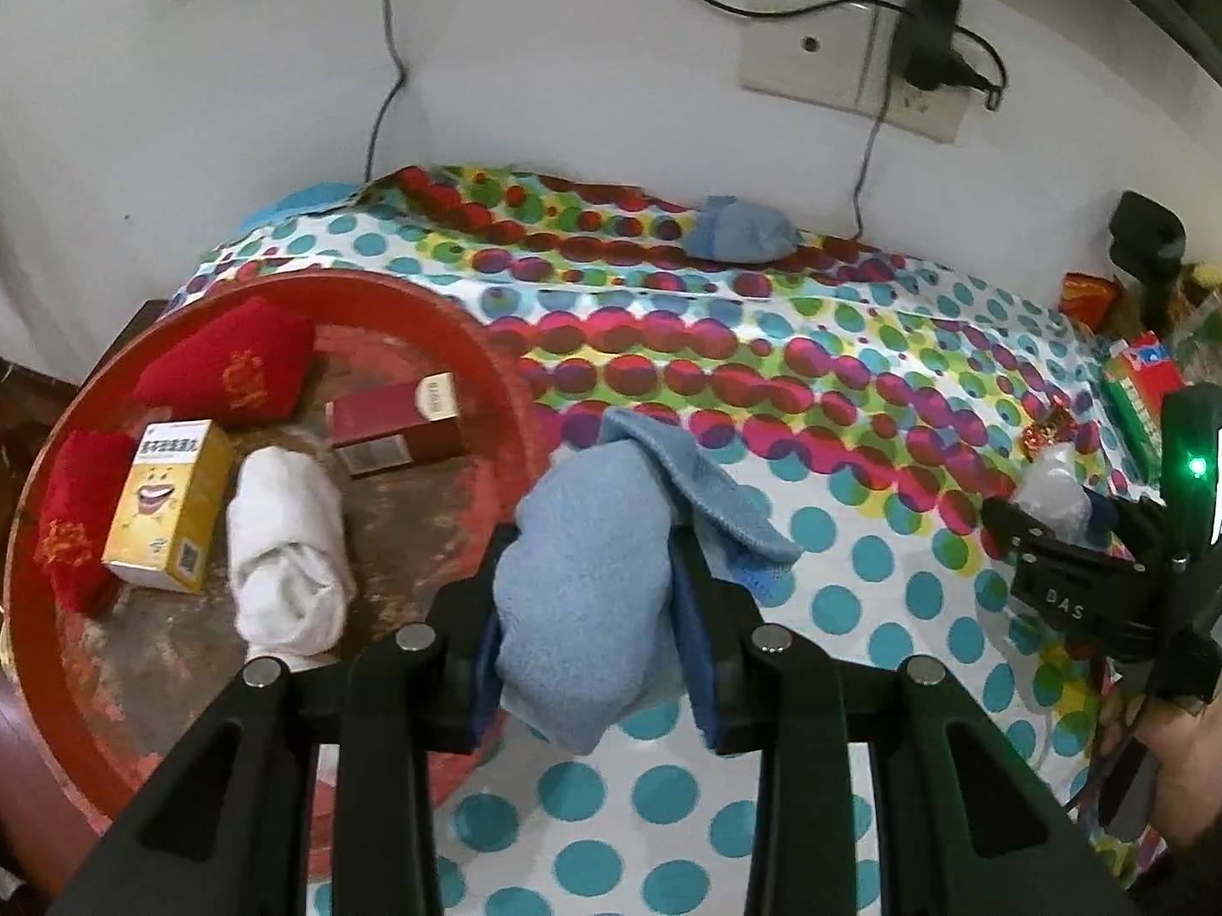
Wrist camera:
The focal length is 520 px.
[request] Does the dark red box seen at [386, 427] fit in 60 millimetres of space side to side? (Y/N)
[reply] Y
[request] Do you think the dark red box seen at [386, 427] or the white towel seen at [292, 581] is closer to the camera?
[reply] white towel
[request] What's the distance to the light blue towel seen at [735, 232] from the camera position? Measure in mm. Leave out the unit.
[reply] 328
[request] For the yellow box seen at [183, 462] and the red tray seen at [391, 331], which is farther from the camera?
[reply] red tray
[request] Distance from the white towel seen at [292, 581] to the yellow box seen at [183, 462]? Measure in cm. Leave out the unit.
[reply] 11.1
